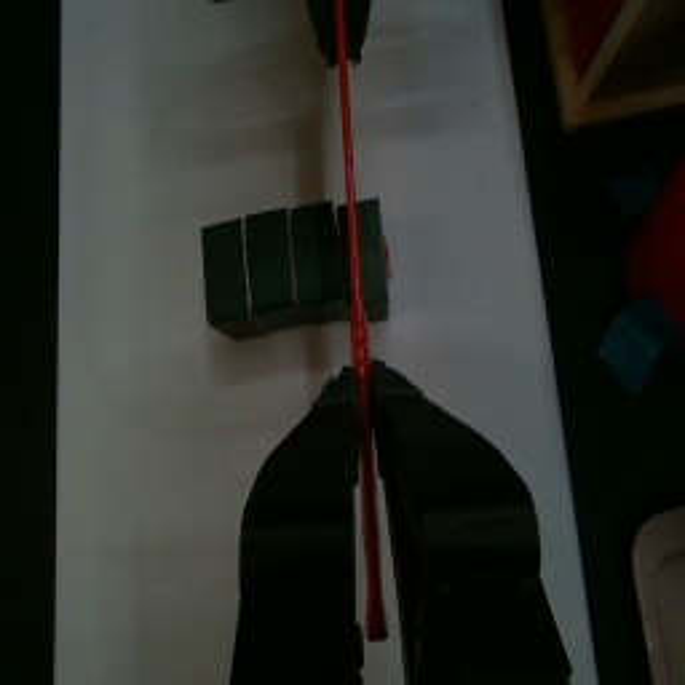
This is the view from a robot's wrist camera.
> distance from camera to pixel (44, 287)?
0.214 metres
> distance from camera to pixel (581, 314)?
0.190 metres
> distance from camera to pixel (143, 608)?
0.194 metres
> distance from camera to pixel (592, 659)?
0.175 metres
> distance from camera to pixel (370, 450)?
0.117 metres
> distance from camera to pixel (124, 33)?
0.226 metres
